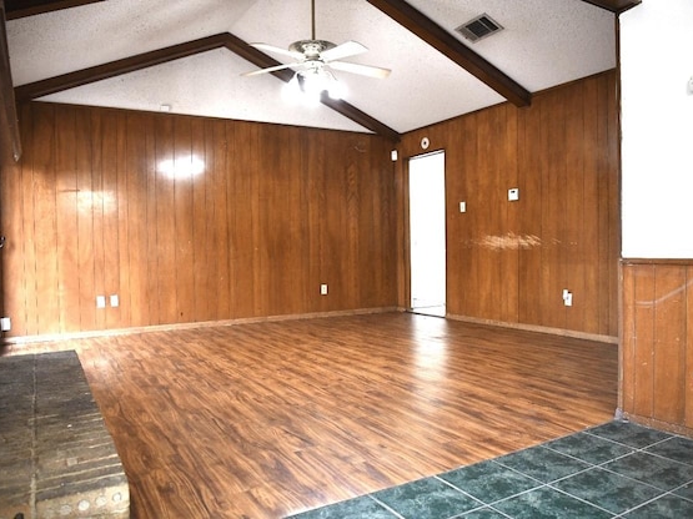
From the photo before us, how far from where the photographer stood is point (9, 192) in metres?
5.24

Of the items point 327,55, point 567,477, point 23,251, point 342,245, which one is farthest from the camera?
point 342,245

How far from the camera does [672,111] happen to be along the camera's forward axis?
254 cm

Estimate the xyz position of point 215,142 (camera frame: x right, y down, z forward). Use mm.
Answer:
(-1607, -1431, 6287)

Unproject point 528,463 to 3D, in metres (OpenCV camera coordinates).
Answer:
(0.79, 0.88, 2.21)

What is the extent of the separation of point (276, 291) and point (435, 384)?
3.58m

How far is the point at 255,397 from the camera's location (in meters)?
3.27

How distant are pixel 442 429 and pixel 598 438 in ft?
2.45

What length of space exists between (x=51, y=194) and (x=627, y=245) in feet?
17.7

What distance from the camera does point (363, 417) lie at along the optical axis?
2857mm

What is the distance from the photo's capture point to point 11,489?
1.54 metres

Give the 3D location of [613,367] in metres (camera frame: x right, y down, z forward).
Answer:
(2.02, 0.82, 3.87)

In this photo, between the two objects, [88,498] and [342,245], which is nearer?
[88,498]

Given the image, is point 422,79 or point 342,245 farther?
point 342,245

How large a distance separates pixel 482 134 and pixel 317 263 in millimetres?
2694

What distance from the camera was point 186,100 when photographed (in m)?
6.02

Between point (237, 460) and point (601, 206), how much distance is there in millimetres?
4157

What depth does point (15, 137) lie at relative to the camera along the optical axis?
2.89 metres

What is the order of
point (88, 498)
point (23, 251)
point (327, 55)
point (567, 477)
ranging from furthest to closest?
point (23, 251)
point (327, 55)
point (567, 477)
point (88, 498)

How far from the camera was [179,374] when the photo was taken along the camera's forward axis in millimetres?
3862

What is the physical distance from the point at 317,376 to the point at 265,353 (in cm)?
98

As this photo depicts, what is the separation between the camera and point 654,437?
250cm

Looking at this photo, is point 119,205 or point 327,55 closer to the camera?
point 327,55
